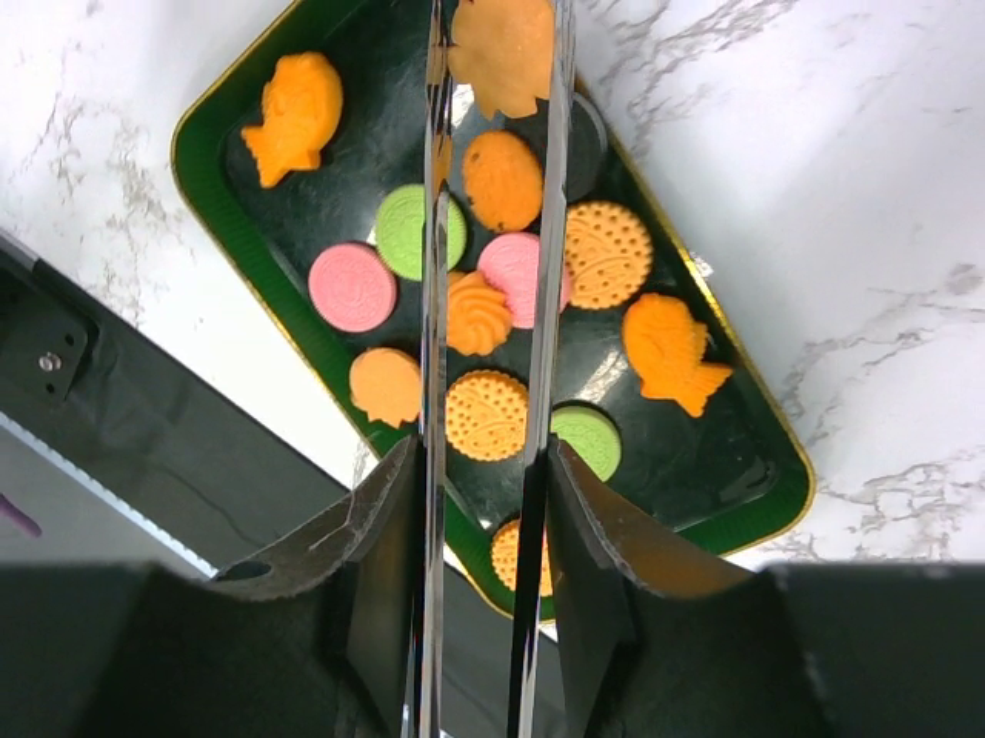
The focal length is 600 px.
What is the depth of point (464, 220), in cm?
27.6
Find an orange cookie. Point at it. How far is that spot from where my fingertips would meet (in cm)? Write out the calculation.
Where the fingertips would meet: at (481, 454), depth ≈ 14.9 cm
Orange cookie: at (607, 242), depth ≈ 25.9 cm
Forward = object depth − fingertip depth = 25.9 − 14.9 = 11.0 cm
Right of the fingertips ≈ 5.3 cm
Down from the fingertips ≈ -7.6 cm
Straight-line distance = √(forward² + right² + down²) = √(11.0² + 5.3² + (-7.6)²) = 14.4 cm
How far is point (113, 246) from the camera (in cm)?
33.3
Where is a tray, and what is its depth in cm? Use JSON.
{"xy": [727, 477], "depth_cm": 29.9}
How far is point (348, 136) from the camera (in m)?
0.280
